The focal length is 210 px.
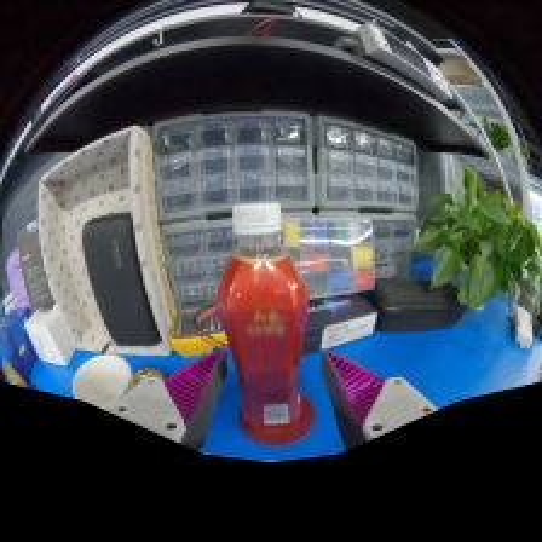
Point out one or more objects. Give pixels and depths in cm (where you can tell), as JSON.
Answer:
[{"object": "blue table", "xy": [460, 359]}, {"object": "smooth plastic bottle", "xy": [264, 339], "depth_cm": 12.5}]

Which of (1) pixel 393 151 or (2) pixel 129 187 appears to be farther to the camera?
(1) pixel 393 151

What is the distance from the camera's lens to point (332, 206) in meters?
0.367

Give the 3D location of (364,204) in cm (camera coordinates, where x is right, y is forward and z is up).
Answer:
(18.3, 37.9, 13.0)

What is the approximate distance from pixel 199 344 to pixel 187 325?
4.3cm

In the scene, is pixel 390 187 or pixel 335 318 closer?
pixel 335 318

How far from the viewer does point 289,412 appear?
166 mm

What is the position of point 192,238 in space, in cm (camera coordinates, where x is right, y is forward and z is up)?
(-13.6, 34.1, 5.4)

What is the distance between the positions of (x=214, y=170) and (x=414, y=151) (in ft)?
1.500

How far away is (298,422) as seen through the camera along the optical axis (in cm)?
18.2

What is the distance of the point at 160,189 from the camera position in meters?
0.299

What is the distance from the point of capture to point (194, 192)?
0.317 meters

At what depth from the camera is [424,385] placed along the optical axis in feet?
0.656

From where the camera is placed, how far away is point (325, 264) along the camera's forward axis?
0.342 metres

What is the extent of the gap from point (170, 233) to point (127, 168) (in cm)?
14.4

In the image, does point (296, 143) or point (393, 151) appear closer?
point (296, 143)

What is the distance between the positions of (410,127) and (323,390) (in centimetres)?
67.5

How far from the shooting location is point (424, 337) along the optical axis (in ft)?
0.969
